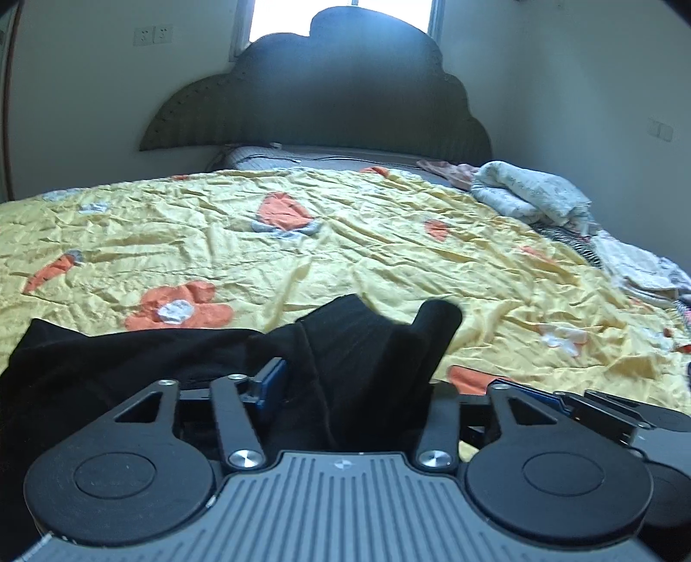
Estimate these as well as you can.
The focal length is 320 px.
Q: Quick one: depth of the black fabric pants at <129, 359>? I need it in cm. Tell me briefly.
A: Roughly 15.9 cm from the viewpoint.
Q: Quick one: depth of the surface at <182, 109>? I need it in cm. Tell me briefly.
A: Roughly 108.9 cm from the viewpoint.
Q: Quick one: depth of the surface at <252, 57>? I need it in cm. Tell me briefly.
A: Roughly 108.9 cm from the viewpoint.
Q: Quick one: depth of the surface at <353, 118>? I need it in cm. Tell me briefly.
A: Roughly 143.0 cm from the viewpoint.
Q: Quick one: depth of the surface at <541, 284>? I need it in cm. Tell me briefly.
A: Roughly 40.4 cm from the viewpoint.
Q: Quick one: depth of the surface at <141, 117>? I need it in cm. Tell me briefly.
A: Roughly 103.6 cm from the viewpoint.
